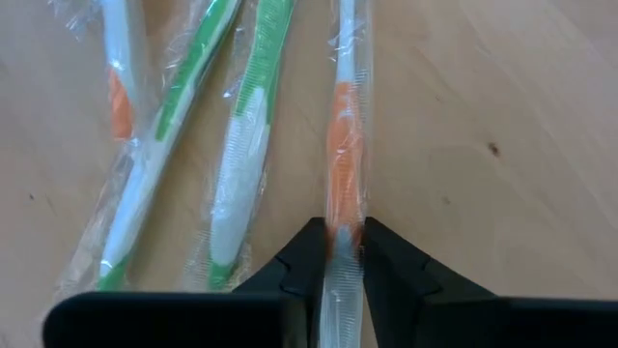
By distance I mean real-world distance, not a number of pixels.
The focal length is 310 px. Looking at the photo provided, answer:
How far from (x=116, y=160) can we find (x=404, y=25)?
10.5 centimetres

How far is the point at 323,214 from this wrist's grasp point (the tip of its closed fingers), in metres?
0.013

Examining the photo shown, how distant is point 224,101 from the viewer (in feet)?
0.340

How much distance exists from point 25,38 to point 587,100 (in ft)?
0.622

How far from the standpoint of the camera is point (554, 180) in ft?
0.320

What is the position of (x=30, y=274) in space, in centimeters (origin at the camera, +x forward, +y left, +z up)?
(10.7, 9.8, -3.4)

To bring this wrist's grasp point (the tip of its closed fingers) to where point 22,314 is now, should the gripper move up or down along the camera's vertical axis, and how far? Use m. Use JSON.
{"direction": "down", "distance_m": 0.029}

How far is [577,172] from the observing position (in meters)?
0.097

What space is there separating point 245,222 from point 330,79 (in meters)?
0.054

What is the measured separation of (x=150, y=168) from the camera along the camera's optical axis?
102mm

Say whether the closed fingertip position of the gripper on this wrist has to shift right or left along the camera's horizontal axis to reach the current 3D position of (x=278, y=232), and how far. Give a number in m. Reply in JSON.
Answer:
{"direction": "left", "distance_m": 0.021}

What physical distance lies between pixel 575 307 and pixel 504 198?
0.071 metres

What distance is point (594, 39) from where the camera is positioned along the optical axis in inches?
3.84

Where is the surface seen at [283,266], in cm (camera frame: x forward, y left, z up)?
(6.9, 0.6, -2.0)

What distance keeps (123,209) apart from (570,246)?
5.65 inches

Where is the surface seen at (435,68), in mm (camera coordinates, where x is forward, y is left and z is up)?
(100, -40, 35)

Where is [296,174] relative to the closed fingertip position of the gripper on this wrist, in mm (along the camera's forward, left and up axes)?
(-8, 15, 20)

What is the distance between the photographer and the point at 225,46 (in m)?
0.104

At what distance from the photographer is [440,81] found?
100mm

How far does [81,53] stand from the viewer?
0.353 feet

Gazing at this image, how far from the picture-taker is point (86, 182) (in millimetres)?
106
